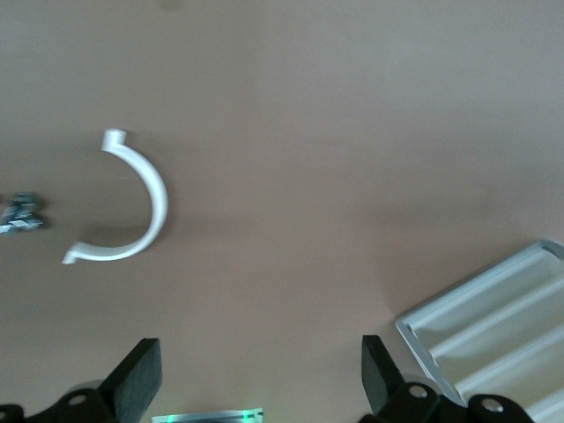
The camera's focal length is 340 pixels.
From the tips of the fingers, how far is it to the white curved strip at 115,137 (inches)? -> 14.1 in.
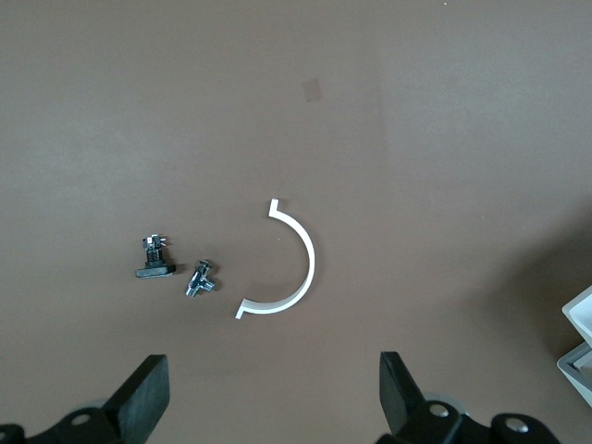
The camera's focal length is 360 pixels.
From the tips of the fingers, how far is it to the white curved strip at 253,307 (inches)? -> 15.9 in.
